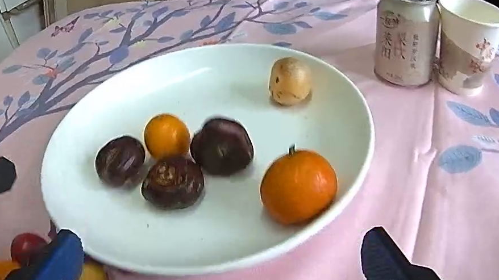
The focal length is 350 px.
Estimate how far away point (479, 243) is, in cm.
17.0
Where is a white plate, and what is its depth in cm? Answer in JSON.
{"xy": [210, 88], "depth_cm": 34.6}
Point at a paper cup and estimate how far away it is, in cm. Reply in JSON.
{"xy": [472, 42], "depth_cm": 24.7}
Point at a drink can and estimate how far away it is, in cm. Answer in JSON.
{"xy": [406, 35], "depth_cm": 28.2}
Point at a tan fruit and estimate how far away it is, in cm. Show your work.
Position in the image: (290, 82)
Edges: (290, 57), (290, 106)
Size in the image = 106 - 57 = 49 px
True size ~ 4.2 cm
Depth = focal length * true size / size in the image = 350 * 4.2 / 49 = 30.0 cm
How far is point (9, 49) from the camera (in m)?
1.310
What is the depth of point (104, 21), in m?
0.581
